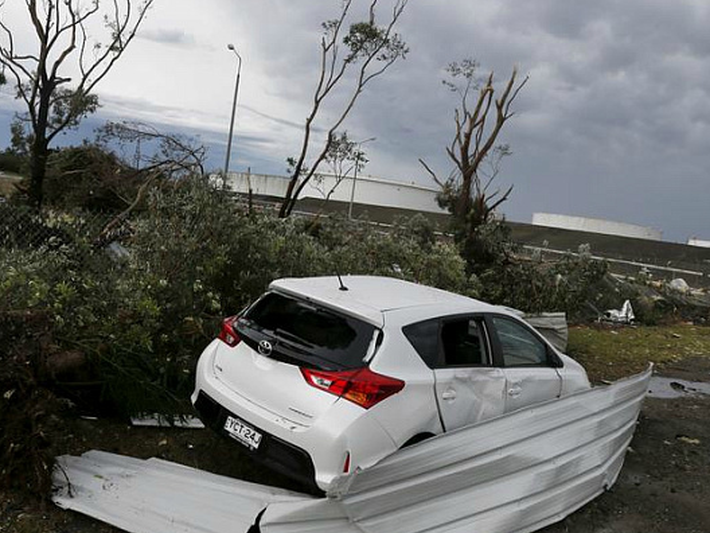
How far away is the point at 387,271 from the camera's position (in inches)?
378

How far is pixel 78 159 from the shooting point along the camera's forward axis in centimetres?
1634

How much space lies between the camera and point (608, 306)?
16590 millimetres

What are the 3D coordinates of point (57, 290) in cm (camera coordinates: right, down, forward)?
(-252, 20, 570)

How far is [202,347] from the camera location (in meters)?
6.52

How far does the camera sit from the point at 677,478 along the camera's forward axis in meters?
5.89

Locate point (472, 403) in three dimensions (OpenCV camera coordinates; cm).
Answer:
(83, 97, 481)

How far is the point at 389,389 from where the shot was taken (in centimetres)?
416

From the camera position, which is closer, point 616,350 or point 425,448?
point 425,448

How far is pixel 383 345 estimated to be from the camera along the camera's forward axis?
14.1 ft

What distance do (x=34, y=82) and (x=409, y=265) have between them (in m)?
15.5

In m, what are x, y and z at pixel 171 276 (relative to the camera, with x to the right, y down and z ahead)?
(-1.77, 0.10, 6.50)

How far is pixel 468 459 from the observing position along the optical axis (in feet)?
14.7

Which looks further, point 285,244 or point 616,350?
point 616,350

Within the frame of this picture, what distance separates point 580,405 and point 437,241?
315 inches

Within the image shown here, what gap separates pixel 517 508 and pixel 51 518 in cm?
292

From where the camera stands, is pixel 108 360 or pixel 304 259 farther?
pixel 304 259

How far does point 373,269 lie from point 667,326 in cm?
1096

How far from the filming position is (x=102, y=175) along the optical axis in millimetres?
14307

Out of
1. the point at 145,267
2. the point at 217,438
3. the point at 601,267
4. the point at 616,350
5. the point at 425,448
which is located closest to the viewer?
the point at 425,448

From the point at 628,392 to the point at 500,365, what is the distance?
1796 millimetres

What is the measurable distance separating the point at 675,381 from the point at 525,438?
6345 mm

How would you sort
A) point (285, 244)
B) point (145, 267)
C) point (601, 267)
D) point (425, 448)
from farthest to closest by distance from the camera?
point (601, 267)
point (285, 244)
point (145, 267)
point (425, 448)
